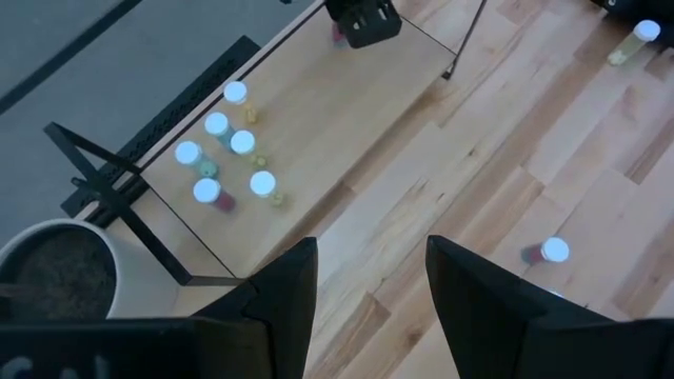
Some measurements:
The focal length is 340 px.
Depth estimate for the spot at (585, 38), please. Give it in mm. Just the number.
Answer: 505
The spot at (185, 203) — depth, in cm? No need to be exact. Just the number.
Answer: 42
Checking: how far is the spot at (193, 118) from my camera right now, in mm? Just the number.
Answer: 498
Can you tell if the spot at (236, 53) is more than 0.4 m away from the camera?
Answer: Yes.
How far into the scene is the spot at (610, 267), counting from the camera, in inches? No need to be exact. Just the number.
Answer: 16
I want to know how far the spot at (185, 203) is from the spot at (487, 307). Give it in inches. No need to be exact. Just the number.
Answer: 16
